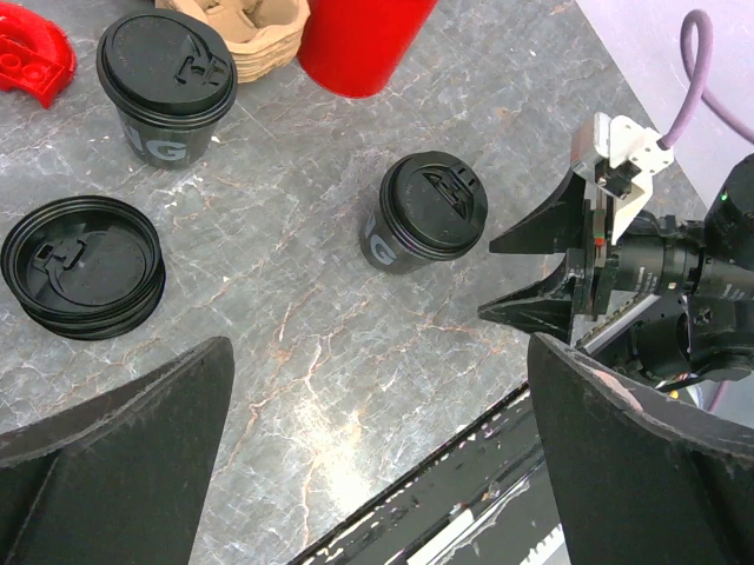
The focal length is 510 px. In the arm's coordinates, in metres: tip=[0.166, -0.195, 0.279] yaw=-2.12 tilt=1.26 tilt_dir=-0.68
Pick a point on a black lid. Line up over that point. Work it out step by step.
Black lid: pixel (84, 270)
Spot straight below the gripper: (244, 422)
Error right in the image ≈ -0.119 m
Error up in the image ≈ 0.091 m
Image right, in the arm's axes = (cos(yaw), sin(yaw)) = (cos(-2.12), sin(-2.12)) = (-0.522, -0.853)
Image up, in the arm's axes = (-sin(yaw), cos(yaw)) = (0.853, -0.522)
Move = error right * image right + error up * image up = -0.119 * (-0.522, -0.853) + 0.091 * (0.853, -0.522) = (0.140, 0.054) m
Target = tip + move = (0.166, -0.195) + (0.140, 0.054) = (0.306, -0.141) m
Length of the move = sqrt(0.140^2 + 0.054^2) = 0.150 m
Lined up before the move (within 0.02 m)? 0.150 >= 0.02, so no
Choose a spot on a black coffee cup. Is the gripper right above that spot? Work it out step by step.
Black coffee cup: pixel (163, 58)
Spot straight below the gripper: (244, 422)
Error right in the image ≈ -0.088 m
Error up in the image ≈ 0.225 m
Image right, in the arm's axes = (cos(yaw), sin(yaw)) = (cos(-2.12), sin(-2.12)) = (-0.522, -0.853)
Image up, in the arm's axes = (-sin(yaw), cos(yaw)) = (0.853, -0.522)
Move = error right * image right + error up * image up = -0.088 * (-0.522, -0.853) + 0.225 * (0.853, -0.522) = (0.238, -0.042) m
Target = tip + move = (0.166, -0.195) + (0.238, -0.042) = (0.404, -0.237) m
Length of the move = sqrt(0.238^2 + (-0.042)^2) = 0.242 m
Lined up (within 0.02 m)? 0.242 >= 0.02, so no
